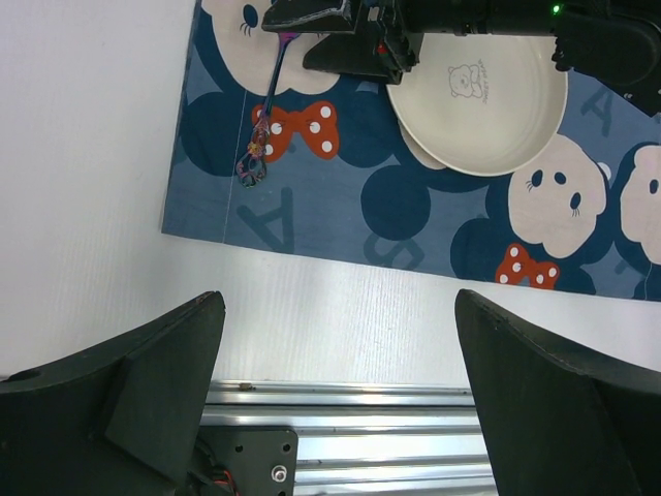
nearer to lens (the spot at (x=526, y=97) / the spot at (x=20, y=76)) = The spot at (x=20, y=76).
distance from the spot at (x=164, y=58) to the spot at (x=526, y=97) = 35.2 centimeters.
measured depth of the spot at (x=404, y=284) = 38.8 centimeters.
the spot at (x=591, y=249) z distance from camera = 45.0 centimeters.
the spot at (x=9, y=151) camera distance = 29.8 centimeters.
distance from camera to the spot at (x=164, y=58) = 32.8 centimeters.
